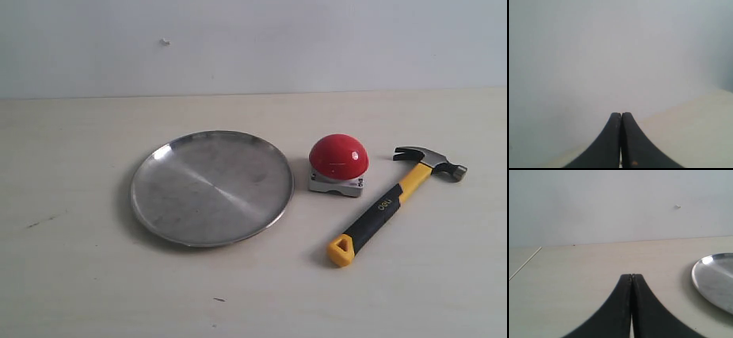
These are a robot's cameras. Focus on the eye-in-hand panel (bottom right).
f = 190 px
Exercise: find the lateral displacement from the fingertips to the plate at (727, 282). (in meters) The arm's lateral step to align the jaws with the plate at (727, 282) is 0.227 m to the right.
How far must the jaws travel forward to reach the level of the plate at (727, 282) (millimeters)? Projected onto the approach axis, the distance from the fingertips to the plate at (727, 282) comes to 283 mm.
